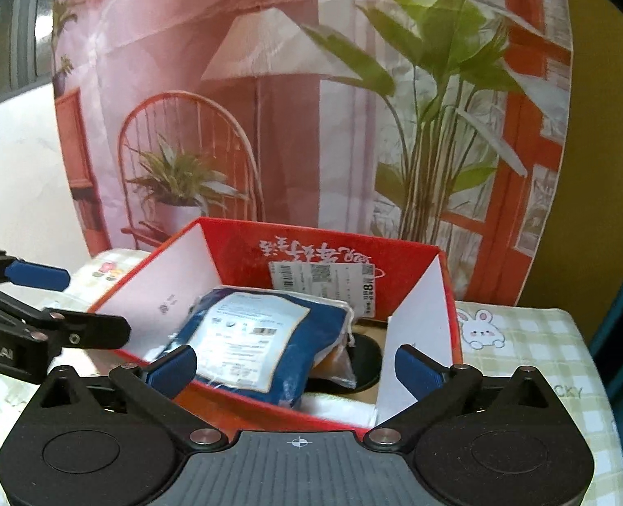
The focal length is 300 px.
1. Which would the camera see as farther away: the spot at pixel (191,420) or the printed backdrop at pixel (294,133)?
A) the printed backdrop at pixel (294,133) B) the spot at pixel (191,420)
A)
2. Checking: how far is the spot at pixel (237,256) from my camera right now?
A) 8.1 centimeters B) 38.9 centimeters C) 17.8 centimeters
B)
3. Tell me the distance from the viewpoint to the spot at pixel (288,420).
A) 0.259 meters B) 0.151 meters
B)
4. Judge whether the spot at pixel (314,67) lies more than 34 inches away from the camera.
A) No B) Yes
A)
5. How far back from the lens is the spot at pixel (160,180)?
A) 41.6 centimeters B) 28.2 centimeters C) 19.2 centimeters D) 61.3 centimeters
D)
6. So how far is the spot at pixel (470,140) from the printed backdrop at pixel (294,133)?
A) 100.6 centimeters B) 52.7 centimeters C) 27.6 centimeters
C)
